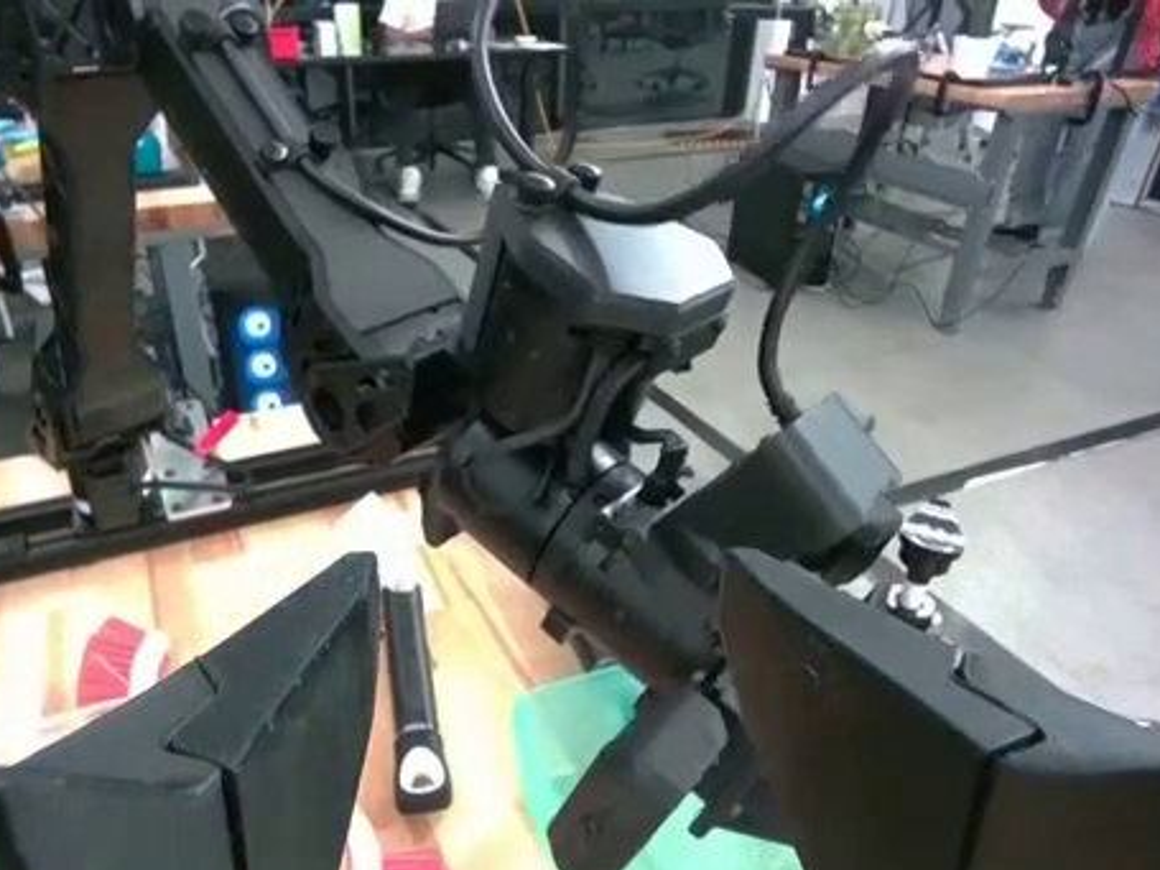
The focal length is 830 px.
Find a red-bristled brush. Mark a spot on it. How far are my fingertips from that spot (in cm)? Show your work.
Where the fingertips would meet: pixel (571, 594), depth ≈ 10.9 cm
Red-bristled brush: pixel (128, 651), depth ≈ 49.9 cm
Forward = object depth - fingertip depth = 49.9 - 10.9 = 39.0 cm
Right of the fingertips ≈ -23.0 cm
Down from the fingertips ≈ 10.2 cm
Distance = √(forward² + right² + down²) = √(39.0² + (-23.0)² + 10.2²) = 46.4 cm
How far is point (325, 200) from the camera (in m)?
0.321
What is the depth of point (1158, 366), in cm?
277.8
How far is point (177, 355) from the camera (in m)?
1.624
